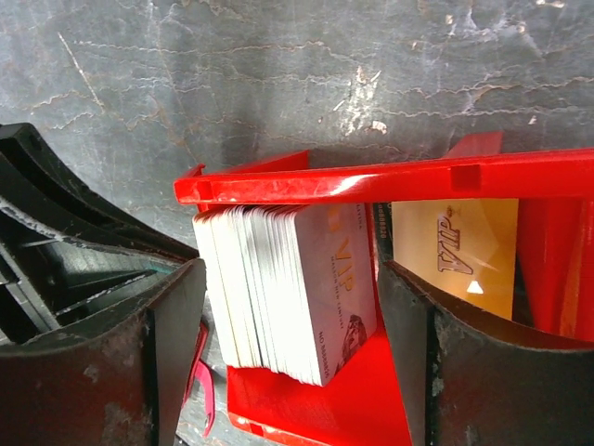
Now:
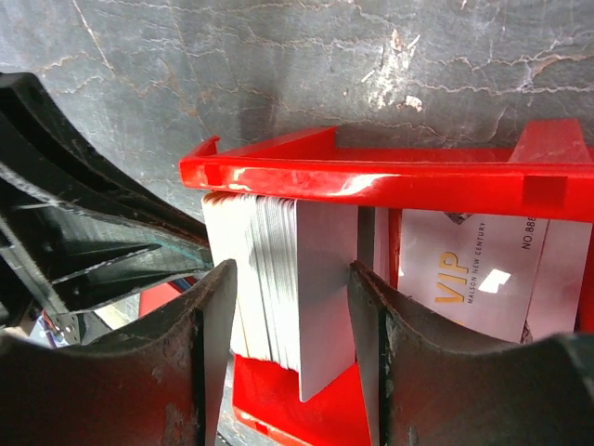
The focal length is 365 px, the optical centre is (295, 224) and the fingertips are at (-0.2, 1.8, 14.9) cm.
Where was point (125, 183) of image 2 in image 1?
[119, 216]
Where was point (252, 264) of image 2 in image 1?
[243, 272]
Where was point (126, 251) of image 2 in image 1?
[124, 279]
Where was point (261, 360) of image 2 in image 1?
[252, 367]
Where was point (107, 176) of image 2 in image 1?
[102, 210]
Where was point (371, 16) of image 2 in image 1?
[339, 55]
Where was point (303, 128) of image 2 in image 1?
[283, 152]
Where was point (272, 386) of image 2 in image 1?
[264, 390]
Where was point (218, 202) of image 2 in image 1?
[207, 220]
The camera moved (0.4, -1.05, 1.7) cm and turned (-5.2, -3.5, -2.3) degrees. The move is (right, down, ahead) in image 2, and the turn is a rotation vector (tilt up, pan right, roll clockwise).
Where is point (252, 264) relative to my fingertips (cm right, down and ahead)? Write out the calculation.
Same point in image 1: (243, 272)
Lens distortion: small
With the camera's turn undone = (243, 272) rotated by (5.2, 3.5, 2.3) degrees = (265, 237)
Shift in y = 237 − 264 = -27 px
Pixels from centre = 237 − 224 = 13 px
Depth = (focal length × move down − pixels from centre × move ahead) / shift = (365 × (-1.05) − 13 × 1.7) / (-27) = (-383.25 − 22.1) / (-27) = -405.35 / (-27) = 15.0 cm
Right of the camera = (x − centre x) × depth / focal length = (252 − 295) × 15.0 / 365 = -1.8 cm
Down from the camera = (y − centre y) × depth / focal length = (264 − 224) × 15.0 / 365 = 1.6 cm
From the fingertips = (right, down, depth) − fingertips = (-1.8, 1.6, 15.0) − (-0.2, 1.8, 14.9) = (-1.6, -0.2, 0.1) cm
Between the fingers? yes
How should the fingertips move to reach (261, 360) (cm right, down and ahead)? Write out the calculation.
Same point in image 1: (252, 367)
Lens distortion: small
With the camera's turn undone = (252, 367) rotated by (5.2, 3.5, 2.3) degrees = (271, 328)
Shift in y = 328 − 360 = -32 px
Pixels from centre = 328 − 224 = 104 px
Depth = (focal length × move down − pixels from centre × move ahead) / shift = (365 × (-1.05) − 104 × 1.7) / (-32) = (-383.25 − 176.8) / (-32) = -560.05 / (-32) = 17.5 cm
Right of the camera = (x − centre x) × depth / focal length = (261 − 295) × 17.5 / 365 = -1.6 cm
Down from the camera = (y − centre y) × depth / focal length = (360 − 224) × 17.5 / 365 = 6.5 cm
From the fingertips = (right, down, depth) − fingertips = (-1.6, 6.5, 17.5) − (-0.2, 1.8, 14.9) = (-1.4, 4.7, 2.6) cm
Between the fingers? no
